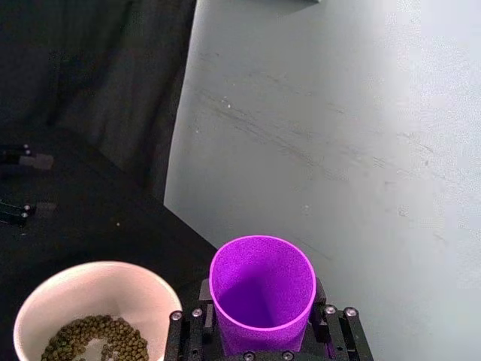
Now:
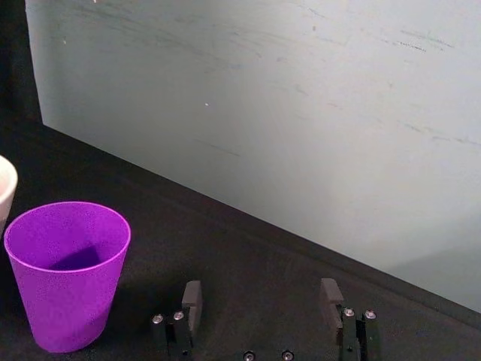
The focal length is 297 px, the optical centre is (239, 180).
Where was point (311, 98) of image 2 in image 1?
[414, 225]
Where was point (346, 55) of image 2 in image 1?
[458, 193]
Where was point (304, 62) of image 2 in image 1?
[411, 190]
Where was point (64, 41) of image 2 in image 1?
[197, 131]
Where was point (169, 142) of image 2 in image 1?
[265, 230]
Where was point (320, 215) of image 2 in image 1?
[409, 343]
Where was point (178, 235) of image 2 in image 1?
out of view
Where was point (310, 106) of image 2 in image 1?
[412, 232]
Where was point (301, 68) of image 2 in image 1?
[407, 195]
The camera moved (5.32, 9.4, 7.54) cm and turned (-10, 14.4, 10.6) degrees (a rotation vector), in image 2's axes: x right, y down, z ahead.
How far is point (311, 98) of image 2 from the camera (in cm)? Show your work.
Match in image 1: (414, 225)
Lens distortion: small
Without the rotation = (414, 225) rotated by (10, -14.4, -10.6) degrees = (325, 148)
Parallax in y = 148 - 98 = 50 px
Pixels from centre = 148 - 180 = -32 px
Depth = (focal length · move down - pixels from centre · move ahead) / parallax = (297 · 9.4 - (-32) · 7.54) / 50 = (2791.8 - (-241.28)) / 50 = 3033.08 / 50 = 60.7 cm
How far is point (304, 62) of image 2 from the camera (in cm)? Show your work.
Match in image 1: (411, 190)
Lens distortion: small
Without the rotation = (411, 190) rotated by (10, -14.4, -10.6) degrees = (319, 117)
Parallax in y = 117 - 62 = 55 px
Pixels from centre = 117 - 180 = -63 px
Depth = (focal length · move down - pixels from centre · move ahead) / parallax = (297 · 9.4 - (-63) · 7.54) / 55 = (2791.8 - (-475.02)) / 55 = 3266.82 / 55 = 59.4 cm
